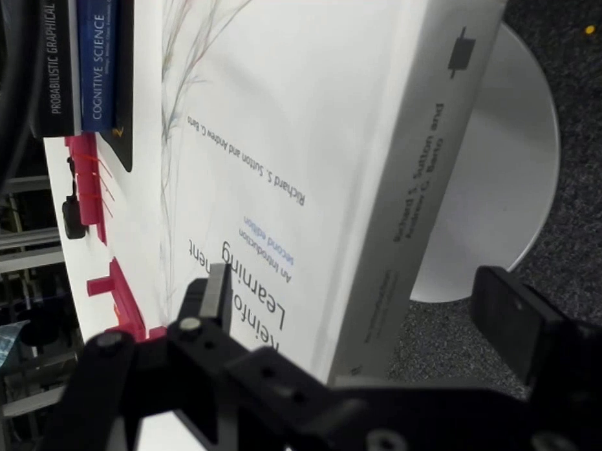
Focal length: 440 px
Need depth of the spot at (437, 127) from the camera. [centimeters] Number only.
13.8
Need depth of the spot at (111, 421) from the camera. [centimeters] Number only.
7.9
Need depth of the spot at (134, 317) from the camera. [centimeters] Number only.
56.2
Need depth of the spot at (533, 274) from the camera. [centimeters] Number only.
92.6
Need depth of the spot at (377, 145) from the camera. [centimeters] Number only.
13.4
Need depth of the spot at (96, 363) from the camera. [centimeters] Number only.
9.6
